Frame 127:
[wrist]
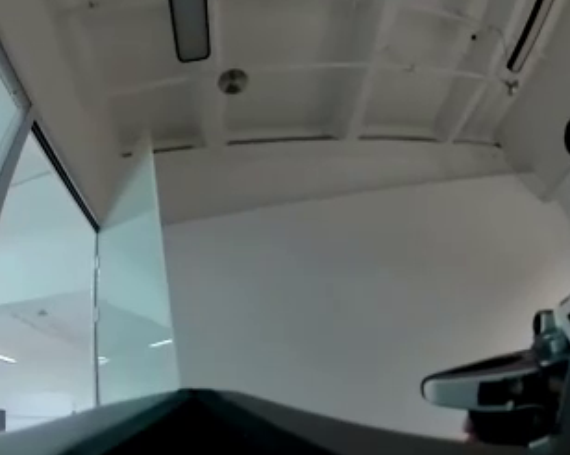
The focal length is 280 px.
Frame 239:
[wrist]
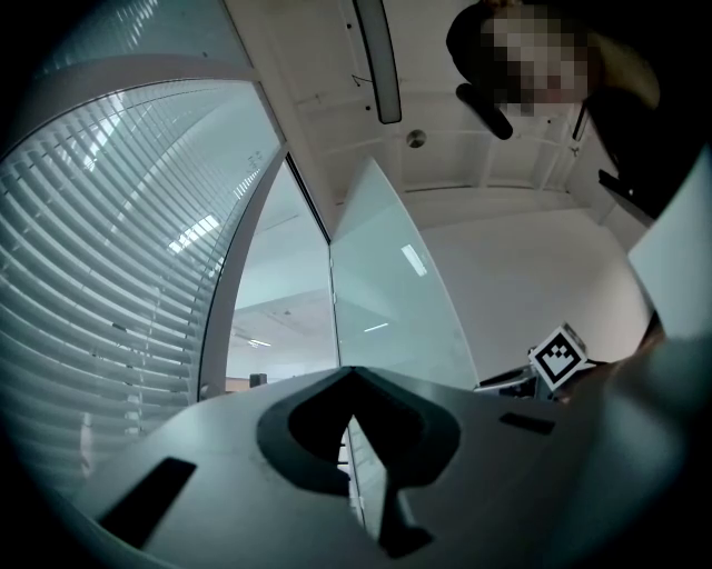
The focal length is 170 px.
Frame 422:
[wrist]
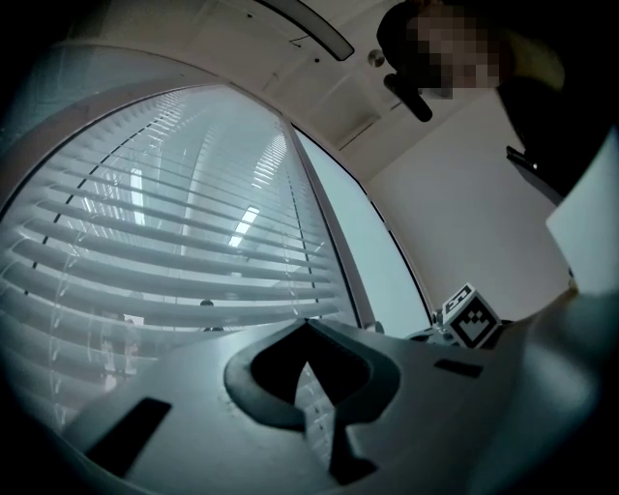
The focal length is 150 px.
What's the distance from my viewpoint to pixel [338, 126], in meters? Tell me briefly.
The camera sees pixel [338, 126] at a depth of 1.99 m.
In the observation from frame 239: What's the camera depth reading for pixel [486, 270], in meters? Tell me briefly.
Pixel [486, 270] appears at a camera distance of 1.42 m.
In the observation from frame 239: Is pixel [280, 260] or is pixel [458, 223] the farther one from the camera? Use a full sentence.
From the camera's viewpoint, the farther of pixel [280, 260] and pixel [458, 223] is pixel [280, 260].
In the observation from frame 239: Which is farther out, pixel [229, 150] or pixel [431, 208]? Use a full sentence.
Checking pixel [229, 150] against pixel [431, 208], the farther from the camera turns out to be pixel [431, 208].
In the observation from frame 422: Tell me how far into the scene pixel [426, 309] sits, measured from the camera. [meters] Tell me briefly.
Measured from the camera, pixel [426, 309] is 0.76 m away.
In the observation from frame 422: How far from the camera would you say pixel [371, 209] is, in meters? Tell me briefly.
The scene depth at pixel [371, 209] is 1.13 m.
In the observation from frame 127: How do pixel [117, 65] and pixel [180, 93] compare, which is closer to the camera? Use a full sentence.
When pixel [117, 65] and pixel [180, 93] are compared by distance to the camera, the closer is pixel [117, 65].
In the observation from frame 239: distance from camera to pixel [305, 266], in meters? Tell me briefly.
From the lens, pixel [305, 266] is about 2.19 m away.
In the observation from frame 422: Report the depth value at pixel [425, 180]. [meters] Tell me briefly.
Along the camera's viewing axis, pixel [425, 180] is 1.12 m out.
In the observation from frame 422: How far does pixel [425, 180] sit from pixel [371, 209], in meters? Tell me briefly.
Straight-line distance, pixel [371, 209] to pixel [425, 180]: 0.69 m.
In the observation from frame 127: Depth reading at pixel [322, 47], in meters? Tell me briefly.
Looking through the camera, pixel [322, 47] is about 2.47 m away.
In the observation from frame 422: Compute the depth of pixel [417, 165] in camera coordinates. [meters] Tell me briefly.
In camera coordinates, pixel [417, 165] has a depth of 1.18 m.
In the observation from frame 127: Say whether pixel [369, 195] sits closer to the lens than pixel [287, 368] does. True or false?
false
